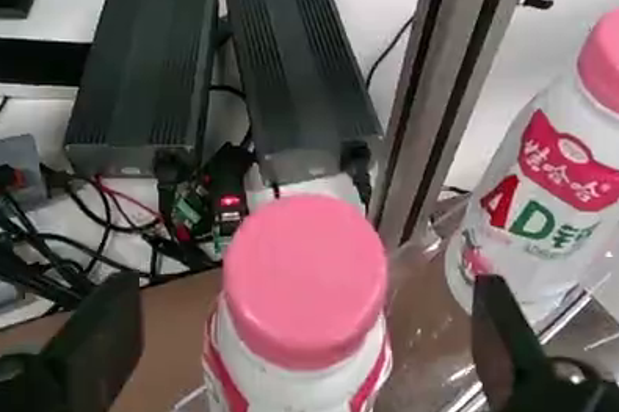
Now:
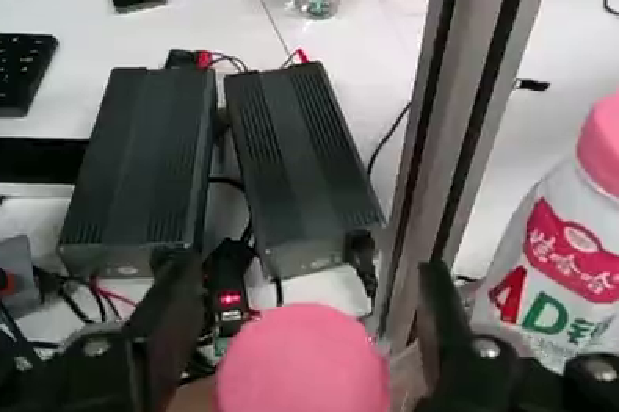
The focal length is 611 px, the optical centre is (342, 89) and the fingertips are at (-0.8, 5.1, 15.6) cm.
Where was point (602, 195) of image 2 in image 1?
[598, 108]
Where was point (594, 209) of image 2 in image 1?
[589, 122]
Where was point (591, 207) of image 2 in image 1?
[587, 120]
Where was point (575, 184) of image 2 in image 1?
[573, 97]
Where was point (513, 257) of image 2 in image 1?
[506, 166]
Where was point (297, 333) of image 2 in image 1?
[302, 225]
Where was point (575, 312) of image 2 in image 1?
[562, 219]
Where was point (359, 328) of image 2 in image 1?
[361, 221]
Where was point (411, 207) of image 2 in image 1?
[408, 121]
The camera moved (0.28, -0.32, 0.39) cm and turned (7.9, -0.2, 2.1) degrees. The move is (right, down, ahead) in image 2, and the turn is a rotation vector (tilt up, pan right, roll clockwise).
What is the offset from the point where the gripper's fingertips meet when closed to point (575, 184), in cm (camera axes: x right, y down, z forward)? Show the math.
Same point in image 1: (573, 97)
Lens distortion: small
Without the rotation = (573, 97) rotated by (-7.9, 0.2, -2.1) degrees = (580, 173)
Shift in y = 173 - 184 = -11 px
Pixels from centre = 173 - 89 = 84 px
Depth = (focal length * move down - pixels from centre * move ahead) / shift = (611 * (-0.32) - 84 * 0.39) / (-11) = (-195.52 - 32.76) / (-11) = -228.28 / (-11) = 20.8 cm
Right of the camera = (x - centre x) * depth / focal length = (575 - 342) * 20.8 / 611 = 7.9 cm
Down from the camera = (y - centre y) * depth / focal length = (184 - 89) * 20.8 / 611 = 3.2 cm
From the fingertips = (right, down, depth) - fingertips = (7.9, 3.2, 20.8) - (-0.8, 5.1, 15.6) = (8.7, -1.9, 5.2) cm
Is that point where the fingertips would close? no
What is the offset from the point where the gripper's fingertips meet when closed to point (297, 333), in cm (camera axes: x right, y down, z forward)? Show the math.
Same point in image 1: (302, 225)
Lens distortion: small, but there's too little parallax to triangulate reliably
Estimated depth ~ 13.5 cm
Right of the camera = (x - centre x) * depth / focal length = (297 - 342) * 13.5 / 611 = -1.0 cm
Down from the camera = (y - centre y) * depth / focal length = (333 - 89) * 13.5 / 611 = 5.4 cm
From the fingertips = (right, down, depth) - fingertips = (-1.0, 5.4, 13.5) - (-0.8, 5.1, 15.6) = (-0.2, 0.3, -2.1) cm
Is that point where the fingertips would close? yes
